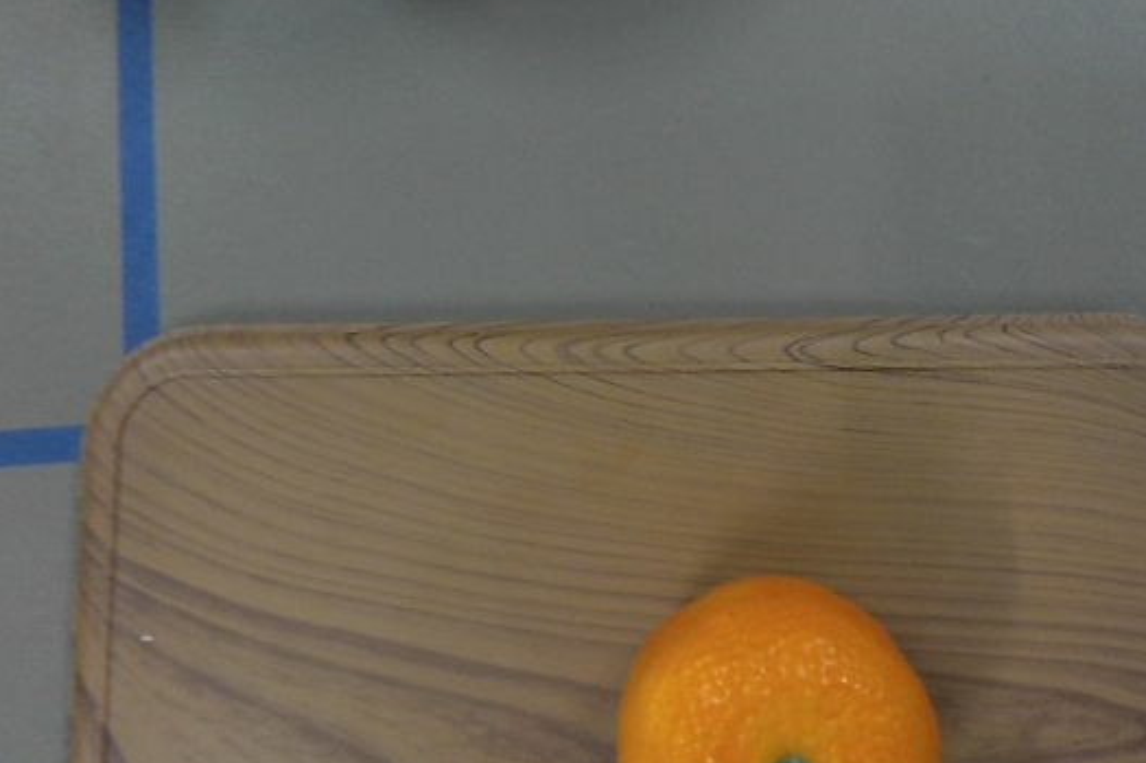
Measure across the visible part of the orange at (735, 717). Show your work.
Real size ≈ 6.6 cm
Opposite edges: (620, 717), (934, 717)
Size in pixels = 934 − 620 = 314 px
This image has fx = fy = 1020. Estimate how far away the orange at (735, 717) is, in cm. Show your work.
Distance = focal length × real size / size in pixels = 1020 × 6.6 / 314 = 21.4 cm
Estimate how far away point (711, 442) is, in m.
0.260
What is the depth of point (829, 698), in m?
0.206
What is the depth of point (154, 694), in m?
0.258
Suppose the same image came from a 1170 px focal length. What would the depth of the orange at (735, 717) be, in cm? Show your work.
Distance = focal length × real size / size in pixels = 1170 × 6.6 / 314 = 24.6 cm
